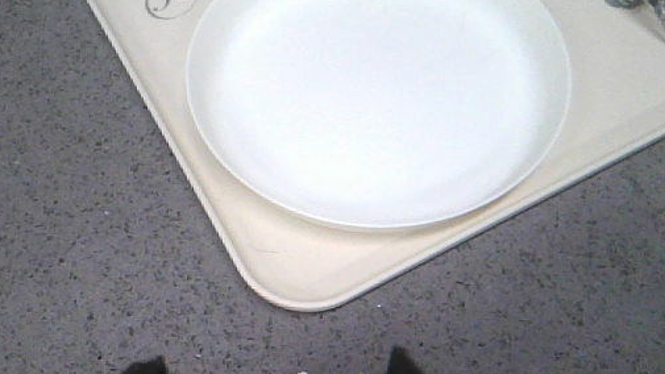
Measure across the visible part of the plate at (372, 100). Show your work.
Physical span: about 17.9 cm
Edge pixels: (188, 102), (568, 102)
Apparent span = 568 - 188 = 380 px
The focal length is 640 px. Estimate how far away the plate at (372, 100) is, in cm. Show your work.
Distance from the camera = focal length * physical span / apparent span = 640 * 17.9 / 380 = 30.1 cm
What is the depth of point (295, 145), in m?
0.319
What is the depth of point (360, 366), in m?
0.269
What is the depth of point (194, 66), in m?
0.325
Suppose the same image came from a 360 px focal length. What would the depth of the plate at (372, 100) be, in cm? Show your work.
Distance from the camera = focal length * physical span / apparent span = 360 * 17.9 / 380 = 17.0 cm
